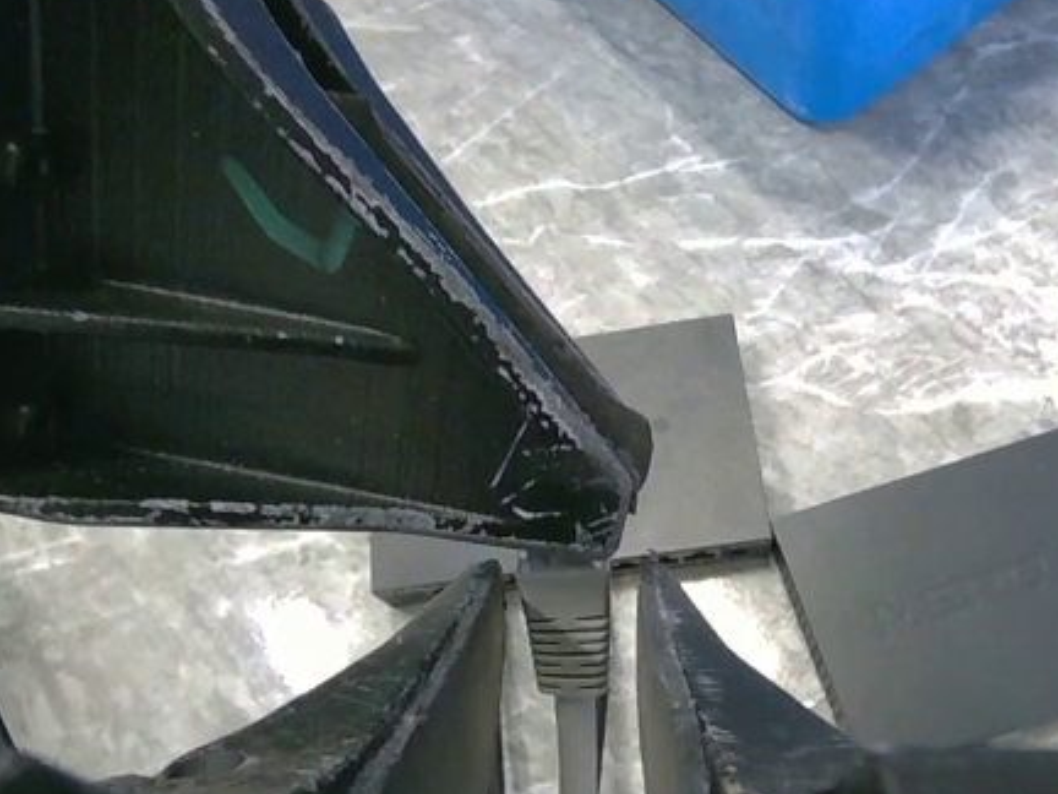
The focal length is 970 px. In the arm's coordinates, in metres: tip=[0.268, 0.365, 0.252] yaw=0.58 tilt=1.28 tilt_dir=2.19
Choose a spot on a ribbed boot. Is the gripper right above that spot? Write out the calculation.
Ribbed boot: pixel (571, 631)
Where the gripper would land: (564, 587)
Gap right in the picture: about 0.003 m
Gap up in the picture: about -0.009 m
Picture right, in the arm's axes = (cos(yaw), sin(yaw)) = (cos(0.58), sin(0.58)) = (0.836, 0.548)
Picture up, in the arm's axes = (-sin(yaw), cos(yaw)) = (-0.548, 0.836)
Move = gap right * picture right + gap up * picture up = 0.003 * (0.836, 0.548) + (-0.009) * (-0.548, 0.836) = (0.007, -0.006) m
Goal = tip + move = (0.268, 0.365) + (0.007, -0.006) = (0.275, 0.359) m
Distance to move = sqrt(0.007^2 + (-0.006)^2) = 0.009 m
Lined up (within 0.02 m)? 0.009 < 0.02, so yes
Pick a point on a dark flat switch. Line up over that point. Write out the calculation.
Dark flat switch: pixel (684, 464)
Where the gripper would land: (564, 587)
Gap right in the picture: about 0.008 m
Gap up in the picture: about 0.109 m
Picture right, in the arm's axes = (cos(yaw), sin(yaw)) = (cos(0.58), sin(0.58)) = (0.836, 0.548)
Picture up, in the arm's axes = (-sin(yaw), cos(yaw)) = (-0.548, 0.836)
Move = gap right * picture right + gap up * picture up = 0.008 * (0.836, 0.548) + 0.109 * (-0.548, 0.836) = (-0.053, 0.096) m
Goal = tip + move = (0.268, 0.365) + (-0.053, 0.096) = (0.215, 0.461) m
Distance to move = sqrt((-0.053)^2 + 0.096^2) = 0.110 m
Lined up to begin with (within 0.02 m)? 0.110 >= 0.02, so no
